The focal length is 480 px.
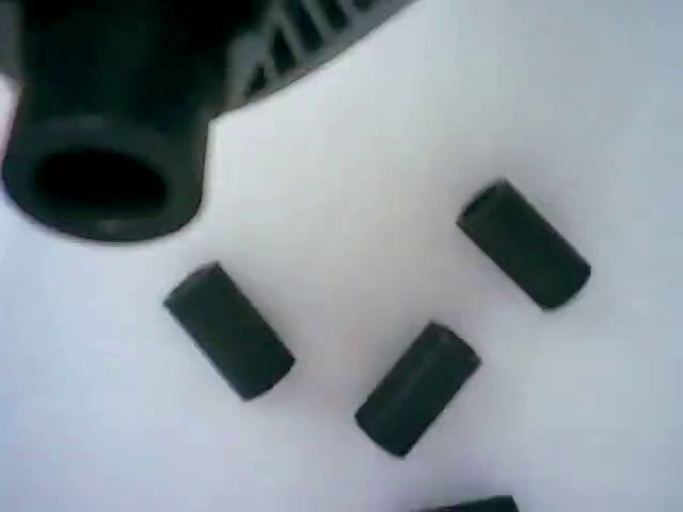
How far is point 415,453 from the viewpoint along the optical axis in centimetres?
26.9

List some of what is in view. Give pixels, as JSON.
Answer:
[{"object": "black sleeve", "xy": [231, 332]}]

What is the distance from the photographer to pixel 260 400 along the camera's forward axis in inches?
10.75

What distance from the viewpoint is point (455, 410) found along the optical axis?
276mm
